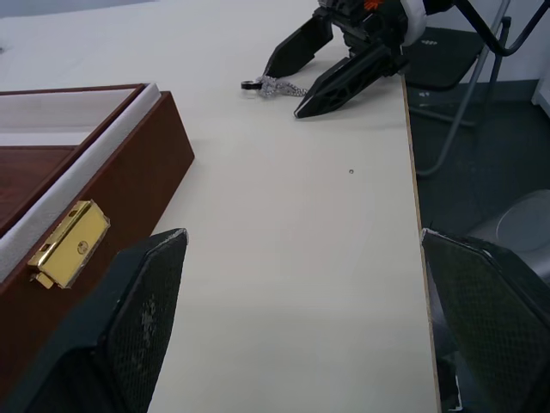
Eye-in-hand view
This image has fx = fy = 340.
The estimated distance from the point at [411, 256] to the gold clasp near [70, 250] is 14.4 cm.
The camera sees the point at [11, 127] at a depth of 23.9 cm.
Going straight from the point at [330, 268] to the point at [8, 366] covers 12.6 cm.
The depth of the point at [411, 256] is 15.4 cm.
